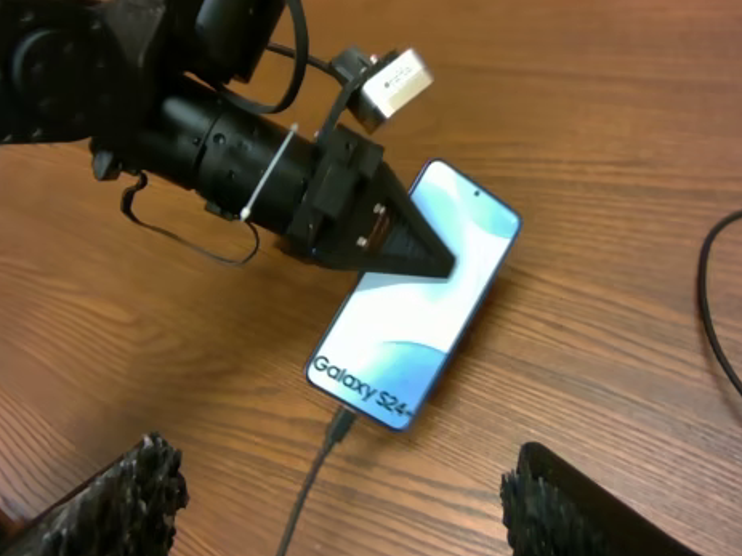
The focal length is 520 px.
Work out how far left or right the phone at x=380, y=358 is from the claw. (in cm) Number only. Positive means right. -> +1.5
How far does the TCP still need to travel forward to reach the level of the phone? (in cm) Number only. -> 19.1
